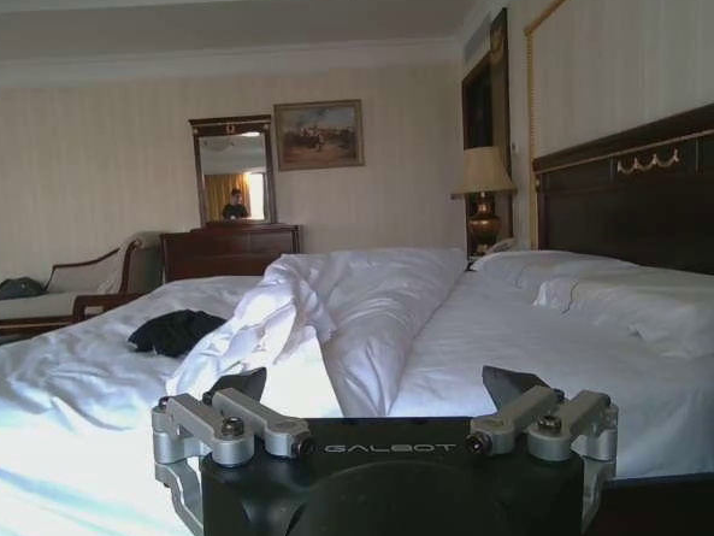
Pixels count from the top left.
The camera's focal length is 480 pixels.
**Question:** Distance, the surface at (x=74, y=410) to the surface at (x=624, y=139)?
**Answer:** 206 centimetres

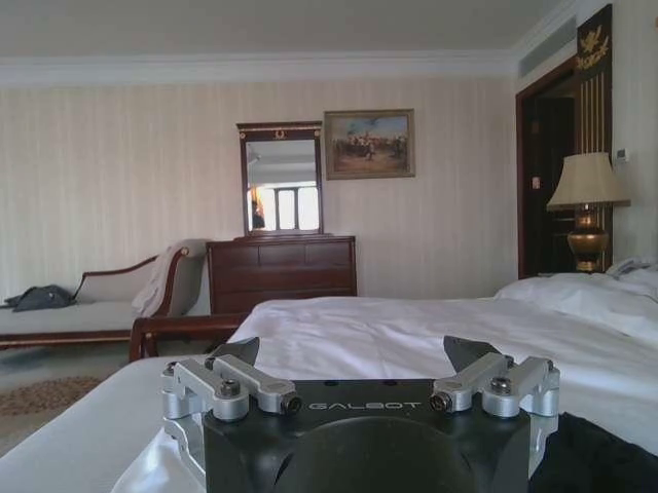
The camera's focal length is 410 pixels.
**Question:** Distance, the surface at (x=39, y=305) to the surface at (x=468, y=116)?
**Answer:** 397 centimetres

